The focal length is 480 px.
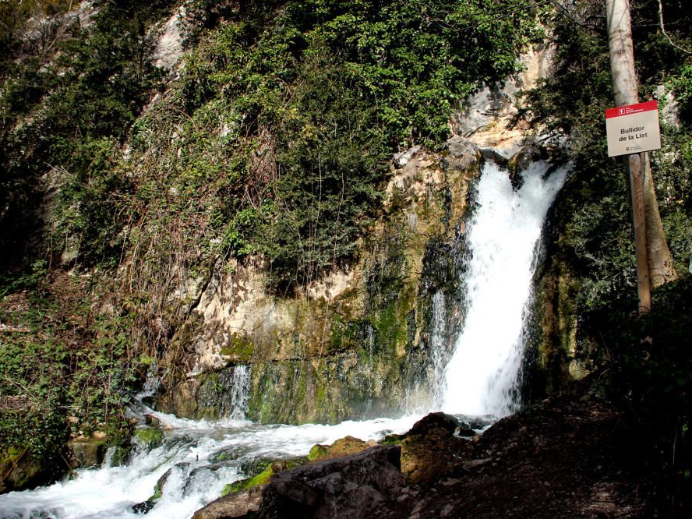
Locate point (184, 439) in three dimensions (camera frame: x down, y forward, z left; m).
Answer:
(3.04, 8.08, 2.74)

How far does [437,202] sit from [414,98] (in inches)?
115

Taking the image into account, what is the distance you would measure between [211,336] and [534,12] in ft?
37.0

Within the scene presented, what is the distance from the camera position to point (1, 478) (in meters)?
7.04

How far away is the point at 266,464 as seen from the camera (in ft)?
21.4

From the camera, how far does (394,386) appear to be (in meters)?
8.90

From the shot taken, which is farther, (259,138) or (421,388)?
(259,138)

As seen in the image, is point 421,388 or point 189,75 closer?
point 421,388

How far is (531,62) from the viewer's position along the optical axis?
12.3 metres

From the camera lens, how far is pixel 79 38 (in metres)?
14.9

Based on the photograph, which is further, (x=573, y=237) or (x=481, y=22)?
(x=481, y=22)

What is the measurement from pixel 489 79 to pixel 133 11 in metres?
11.6

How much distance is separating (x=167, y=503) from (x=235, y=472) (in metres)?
0.98

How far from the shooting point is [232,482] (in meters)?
6.37

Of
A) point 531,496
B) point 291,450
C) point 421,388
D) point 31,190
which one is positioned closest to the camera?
point 531,496

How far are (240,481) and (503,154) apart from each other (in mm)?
7990

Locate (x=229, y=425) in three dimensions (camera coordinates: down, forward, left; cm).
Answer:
(317, 915, 223)

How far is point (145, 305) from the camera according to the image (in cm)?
1025

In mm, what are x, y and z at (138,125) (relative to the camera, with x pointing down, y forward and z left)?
(-3590, 12722, 5543)

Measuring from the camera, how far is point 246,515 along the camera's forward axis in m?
5.33

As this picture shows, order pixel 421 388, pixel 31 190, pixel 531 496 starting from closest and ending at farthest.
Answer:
pixel 531 496 → pixel 421 388 → pixel 31 190

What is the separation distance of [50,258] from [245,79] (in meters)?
6.46

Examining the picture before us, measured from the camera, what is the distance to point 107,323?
9843 millimetres
